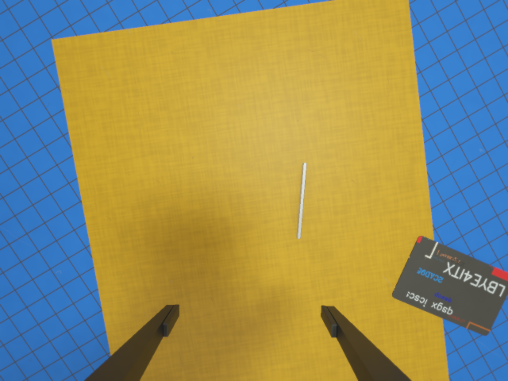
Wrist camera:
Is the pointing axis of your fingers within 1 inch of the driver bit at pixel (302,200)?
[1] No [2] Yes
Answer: 1
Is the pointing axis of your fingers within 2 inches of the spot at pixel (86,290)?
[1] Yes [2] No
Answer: 2
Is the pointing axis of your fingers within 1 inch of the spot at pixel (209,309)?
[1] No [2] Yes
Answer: 1
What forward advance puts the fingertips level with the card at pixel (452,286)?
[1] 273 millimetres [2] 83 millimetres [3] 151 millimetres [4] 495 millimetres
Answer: 2
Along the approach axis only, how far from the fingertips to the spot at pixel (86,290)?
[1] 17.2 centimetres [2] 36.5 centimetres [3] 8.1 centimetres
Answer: 3
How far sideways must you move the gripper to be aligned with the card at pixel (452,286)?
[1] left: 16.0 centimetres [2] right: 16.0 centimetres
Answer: 2
